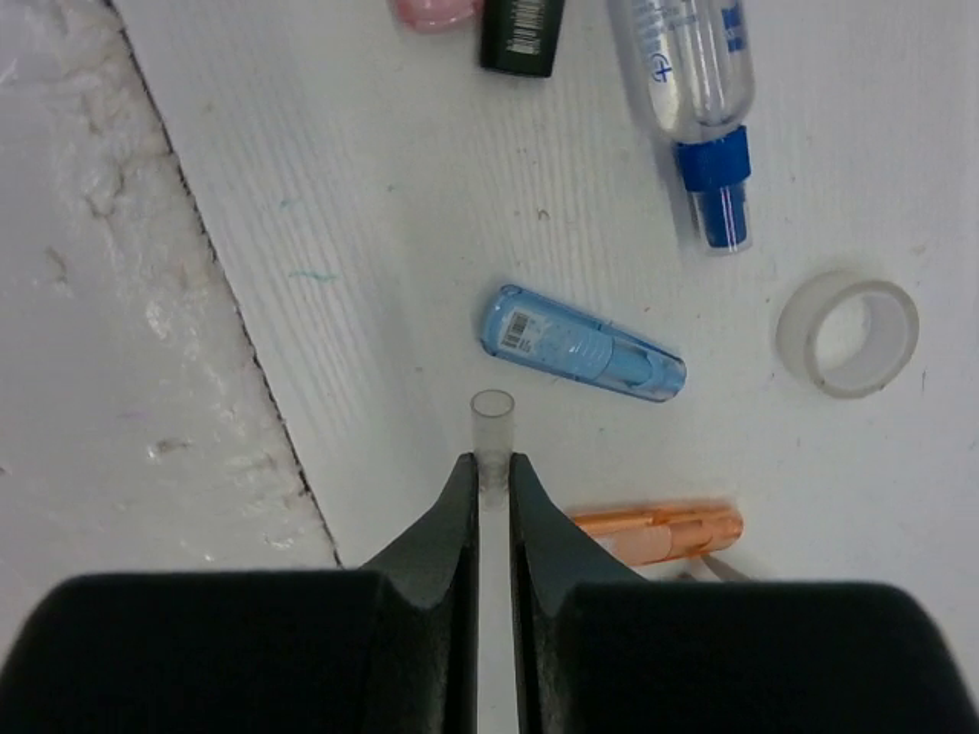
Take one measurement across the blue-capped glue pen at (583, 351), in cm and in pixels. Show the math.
True size ~ 2.4 cm
Endpoints: (573, 378), (596, 320)
Apparent size = sqrt((596 - 573)**2 + (378 - 320)**2) = 62 px
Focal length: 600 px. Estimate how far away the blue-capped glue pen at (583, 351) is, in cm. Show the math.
Depth = focal length * true size / apparent size = 600 * 2.4 / 62 = 23.2 cm
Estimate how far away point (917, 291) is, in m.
0.254
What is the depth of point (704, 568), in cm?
27.1
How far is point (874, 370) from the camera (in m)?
0.247
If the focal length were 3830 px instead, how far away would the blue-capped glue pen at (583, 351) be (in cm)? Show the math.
Depth = focal length * true size / apparent size = 3830 * 2.4 / 62 = 148.3 cm
